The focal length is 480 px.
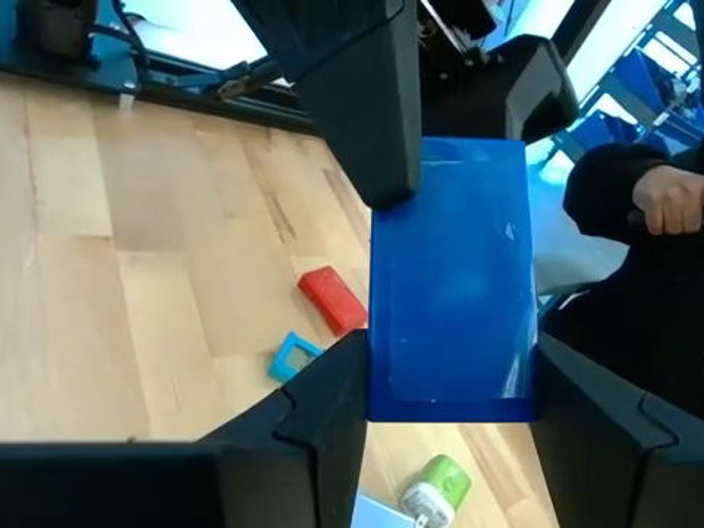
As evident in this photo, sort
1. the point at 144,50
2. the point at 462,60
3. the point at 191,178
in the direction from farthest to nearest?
the point at 144,50
the point at 191,178
the point at 462,60

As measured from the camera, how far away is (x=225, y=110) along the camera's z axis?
0.549 metres

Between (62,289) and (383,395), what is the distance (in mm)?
306

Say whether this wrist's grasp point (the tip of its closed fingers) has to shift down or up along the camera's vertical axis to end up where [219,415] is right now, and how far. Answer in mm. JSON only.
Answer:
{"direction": "down", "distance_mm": 79}

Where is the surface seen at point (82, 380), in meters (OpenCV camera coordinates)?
(-0.158, 0.069, 0.296)

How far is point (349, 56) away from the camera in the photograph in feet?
0.328

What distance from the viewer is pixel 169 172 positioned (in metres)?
0.455

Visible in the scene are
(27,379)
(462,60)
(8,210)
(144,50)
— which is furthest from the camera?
(144,50)

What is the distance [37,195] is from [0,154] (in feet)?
0.150

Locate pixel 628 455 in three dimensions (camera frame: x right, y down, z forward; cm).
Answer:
(3.7, 2.6, 6.0)

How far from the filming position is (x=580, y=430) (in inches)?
2.88

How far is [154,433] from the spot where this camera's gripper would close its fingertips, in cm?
24.5

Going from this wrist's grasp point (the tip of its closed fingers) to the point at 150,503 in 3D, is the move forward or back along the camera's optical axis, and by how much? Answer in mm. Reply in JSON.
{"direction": "back", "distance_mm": 70}

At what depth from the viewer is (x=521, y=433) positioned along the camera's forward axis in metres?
0.435

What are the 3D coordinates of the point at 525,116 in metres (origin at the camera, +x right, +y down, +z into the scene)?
(0.060, -0.051, 0.159)

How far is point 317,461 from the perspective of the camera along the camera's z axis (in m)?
0.065

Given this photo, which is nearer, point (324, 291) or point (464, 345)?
point (464, 345)

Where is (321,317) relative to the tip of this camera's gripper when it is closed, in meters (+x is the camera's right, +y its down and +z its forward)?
(-0.046, 0.026, 0.311)

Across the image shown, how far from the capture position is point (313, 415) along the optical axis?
6.7 cm

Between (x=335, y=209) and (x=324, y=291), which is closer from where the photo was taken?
(x=324, y=291)

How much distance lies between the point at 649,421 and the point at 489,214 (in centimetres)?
5.1

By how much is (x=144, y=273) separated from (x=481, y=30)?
297 millimetres

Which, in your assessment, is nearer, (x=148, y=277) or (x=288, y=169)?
(x=148, y=277)

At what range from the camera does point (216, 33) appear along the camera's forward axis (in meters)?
0.657

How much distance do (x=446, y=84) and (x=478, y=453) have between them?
0.329 m

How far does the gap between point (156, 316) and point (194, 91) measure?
0.920ft

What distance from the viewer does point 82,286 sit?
339 millimetres
